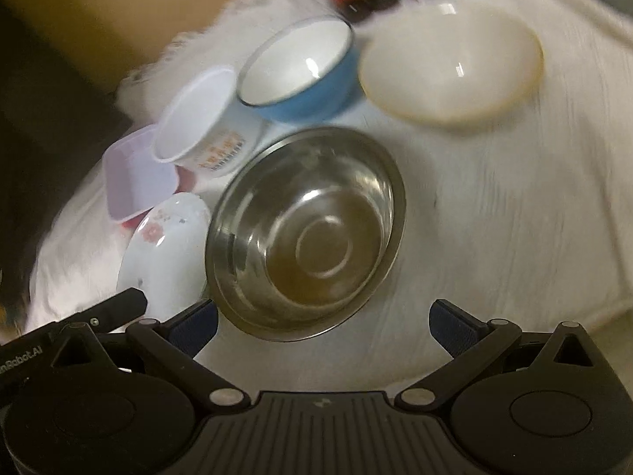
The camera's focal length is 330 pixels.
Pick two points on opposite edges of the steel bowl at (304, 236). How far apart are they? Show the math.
Actual size ≈ 16.8 cm
Opposite edges: (232, 322), (379, 144)
Apparent size = sqrt((379 - 232)^2 + (322 - 144)^2) = 231 px
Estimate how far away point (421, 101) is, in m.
0.279
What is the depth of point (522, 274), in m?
0.186
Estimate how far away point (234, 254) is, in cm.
28.7
